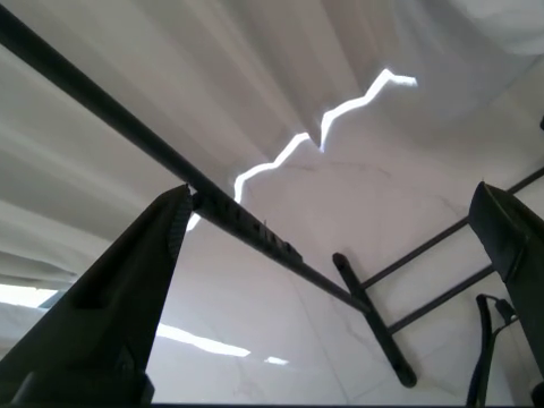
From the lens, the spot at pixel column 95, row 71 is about 0.97 m away.
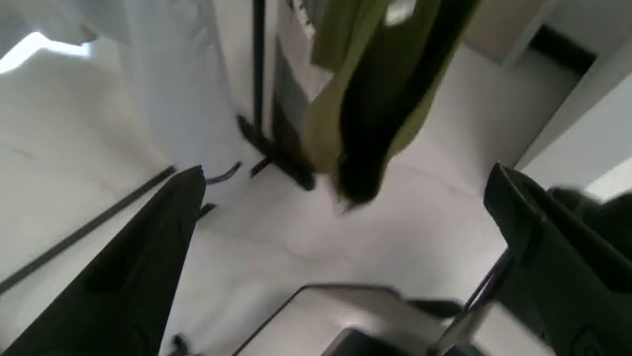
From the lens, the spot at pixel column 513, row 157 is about 1.16 m away.
